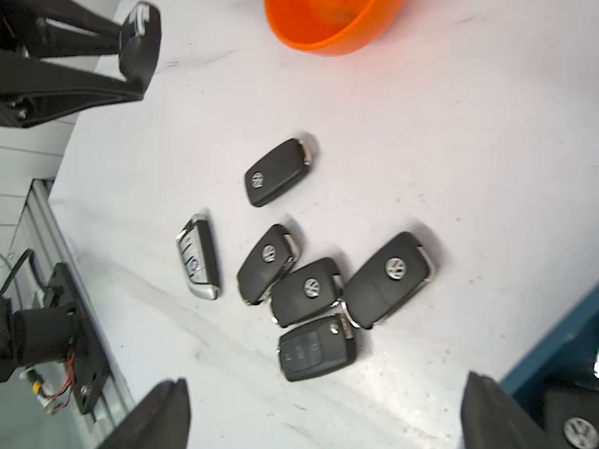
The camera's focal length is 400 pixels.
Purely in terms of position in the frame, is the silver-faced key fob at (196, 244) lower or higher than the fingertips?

higher

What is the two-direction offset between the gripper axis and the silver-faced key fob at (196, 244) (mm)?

120 millimetres left, then 134 millimetres down

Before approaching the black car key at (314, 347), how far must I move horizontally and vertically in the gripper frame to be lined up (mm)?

6 millimetres left, then 135 millimetres down

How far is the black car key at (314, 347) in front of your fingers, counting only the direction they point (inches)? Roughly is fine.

5 inches

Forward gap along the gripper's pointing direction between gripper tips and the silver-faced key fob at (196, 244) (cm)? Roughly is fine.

25 centimetres

